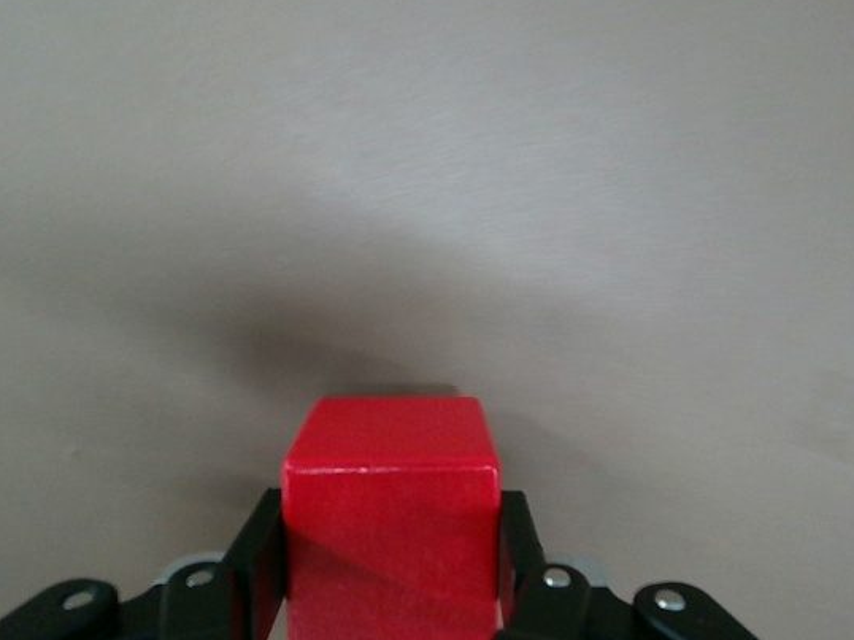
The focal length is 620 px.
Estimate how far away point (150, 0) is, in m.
0.18
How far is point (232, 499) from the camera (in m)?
0.20
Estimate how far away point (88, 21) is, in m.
0.18
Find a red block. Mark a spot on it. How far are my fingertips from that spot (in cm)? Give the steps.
Where the fingertips would meet: at (393, 523), depth ≈ 16.4 cm
Red block: at (389, 478), depth ≈ 14.1 cm
Forward = object depth - fingertip depth = 14.1 - 16.4 = -2.3 cm
Right of the fingertips ≈ 0.1 cm
Down from the fingertips ≈ -1.9 cm
Straight-line distance = √(forward² + right² + down²) = √((-2.3)² + 0.1² + (-1.9)²) = 3.0 cm
